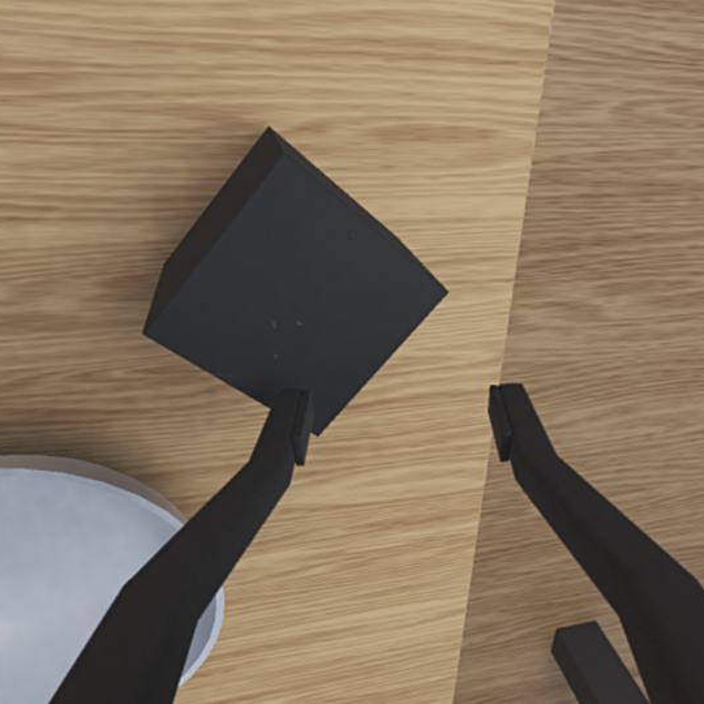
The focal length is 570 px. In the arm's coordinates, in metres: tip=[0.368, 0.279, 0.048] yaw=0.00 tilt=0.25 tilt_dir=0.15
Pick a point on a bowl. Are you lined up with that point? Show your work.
Bowl: at (24, 572)
Where the gripper would land: (381, 363)
Error right in the picture ≈ -0.151 m
Error up in the picture ≈ -0.110 m
Picture right, in the arm's axes = (cos(yaw), sin(yaw)) = (cos(0.00), sin(0.00)) = (1.000, 0.000)
Picture up, in the arm's axes = (-sin(yaw), cos(yaw)) = (0.000, 1.000)
Move = error right × picture right + error up × picture up = -0.151 × (1.000, 0.000) + (-0.110) × (0.000, 1.000) = (-0.151, -0.110) m
Target = tip + move = (0.368, 0.279) + (-0.151, -0.110) = (0.217, 0.169) m
Length of the move = √((-0.151)² + (-0.110)²) = 0.187 m
Lined up (within 0.02 m)? 0.187 ≥ 0.02, so no
